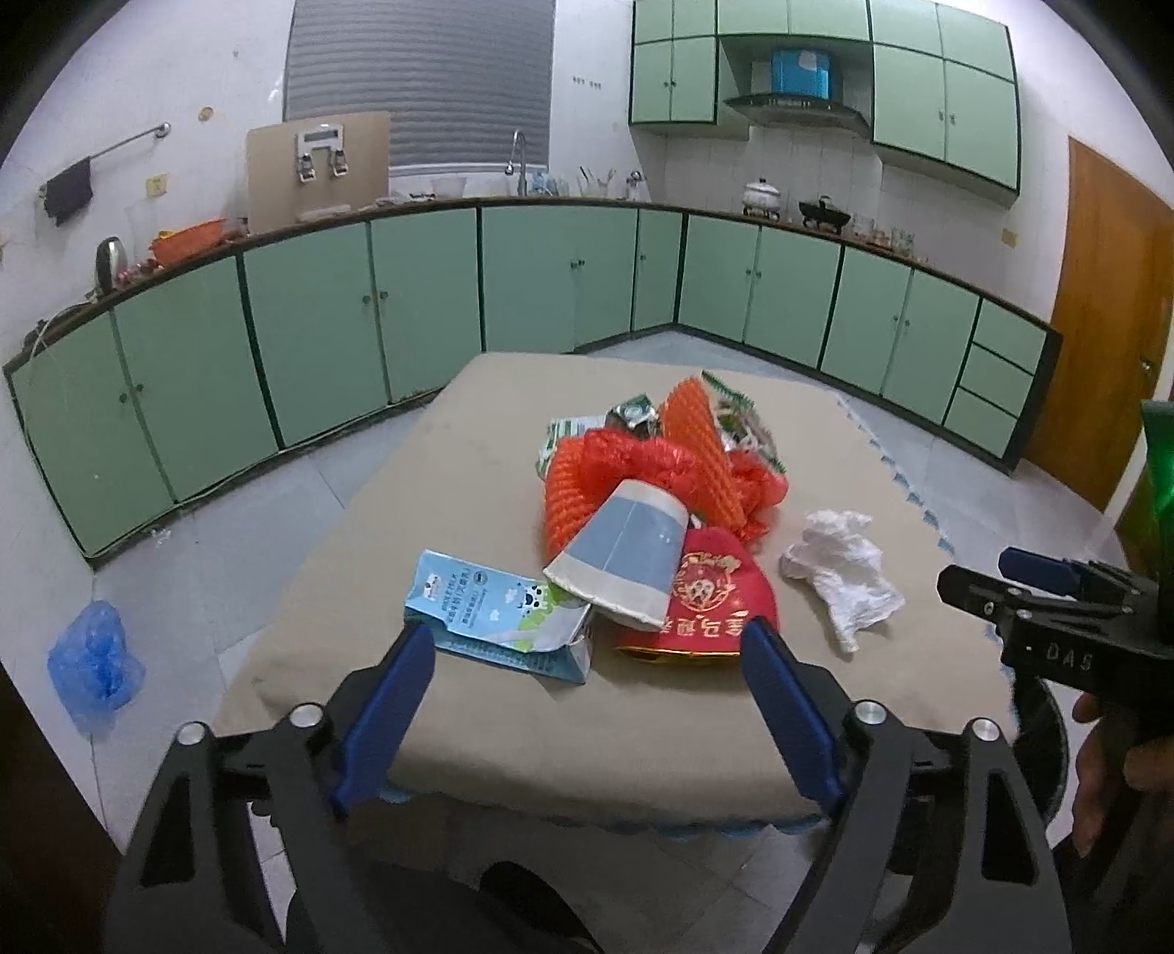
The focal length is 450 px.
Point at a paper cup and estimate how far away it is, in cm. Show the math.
Position in the image: (624, 558)
Opposite edges: (598, 608), (666, 492)
Size in pixels = sqrt((666 - 598)^2 + (608 - 492)^2) = 134 px
True size ≈ 7.7 cm
Distance from the camera = focal length * true size / size in pixels = 450 * 7.7 / 134 = 25.9 cm
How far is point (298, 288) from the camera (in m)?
1.068
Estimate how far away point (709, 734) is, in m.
0.217
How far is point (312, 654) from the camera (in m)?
0.240
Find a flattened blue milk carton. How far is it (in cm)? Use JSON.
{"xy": [500, 624], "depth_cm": 25.3}
